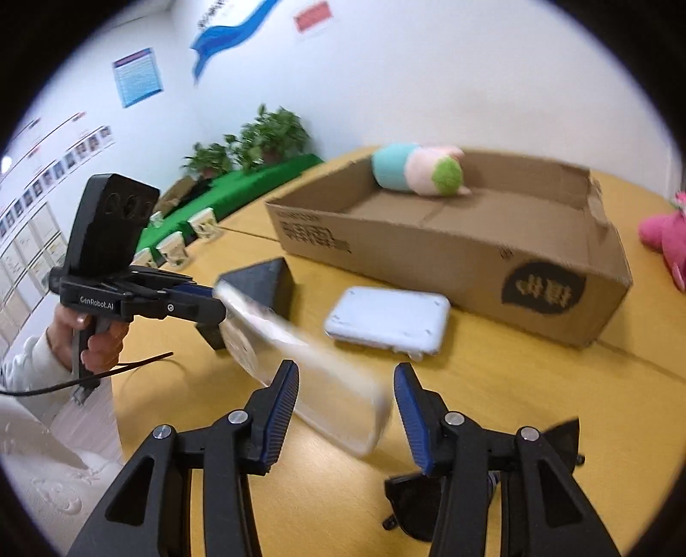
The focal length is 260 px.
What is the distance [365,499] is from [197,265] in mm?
543

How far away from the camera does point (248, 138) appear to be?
114.4cm

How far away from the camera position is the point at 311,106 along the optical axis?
1.09m

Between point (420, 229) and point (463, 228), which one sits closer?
point (420, 229)

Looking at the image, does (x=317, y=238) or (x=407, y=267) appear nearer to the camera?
(x=407, y=267)

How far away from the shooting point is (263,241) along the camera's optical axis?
497 mm

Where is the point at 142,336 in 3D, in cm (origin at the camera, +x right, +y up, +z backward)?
(-35.7, -7.0, -36.1)

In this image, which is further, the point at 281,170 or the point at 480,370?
the point at 281,170

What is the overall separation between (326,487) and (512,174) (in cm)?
54.1

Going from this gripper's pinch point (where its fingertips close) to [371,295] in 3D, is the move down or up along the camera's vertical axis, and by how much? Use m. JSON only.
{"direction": "up", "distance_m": 0.038}

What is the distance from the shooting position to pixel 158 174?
5.742 feet

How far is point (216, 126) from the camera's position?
1713mm

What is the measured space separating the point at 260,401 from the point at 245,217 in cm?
66.7

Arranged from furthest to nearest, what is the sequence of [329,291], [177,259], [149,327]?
1. [177,259]
2. [149,327]
3. [329,291]

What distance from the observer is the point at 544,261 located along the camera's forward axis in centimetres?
14.4

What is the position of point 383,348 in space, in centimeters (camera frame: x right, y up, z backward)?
(3.3, -4.3, -21.4)

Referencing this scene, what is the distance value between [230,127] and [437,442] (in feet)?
7.44

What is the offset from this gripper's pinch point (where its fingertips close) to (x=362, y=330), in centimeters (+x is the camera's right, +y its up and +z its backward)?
(1.4, 0.8, -9.2)

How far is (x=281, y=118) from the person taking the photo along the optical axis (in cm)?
109.0

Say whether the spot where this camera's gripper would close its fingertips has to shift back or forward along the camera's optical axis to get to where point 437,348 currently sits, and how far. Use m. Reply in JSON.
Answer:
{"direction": "forward", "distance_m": 0.066}

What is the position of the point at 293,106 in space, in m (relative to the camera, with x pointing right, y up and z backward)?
(-0.279, 1.046, -1.152)

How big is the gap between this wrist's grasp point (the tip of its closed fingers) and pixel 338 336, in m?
0.10

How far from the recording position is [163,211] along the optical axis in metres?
1.21

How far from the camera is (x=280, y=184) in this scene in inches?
48.39

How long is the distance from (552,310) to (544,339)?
0.04 metres

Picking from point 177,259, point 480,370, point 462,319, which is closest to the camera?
point 480,370

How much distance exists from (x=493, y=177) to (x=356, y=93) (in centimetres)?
85.7
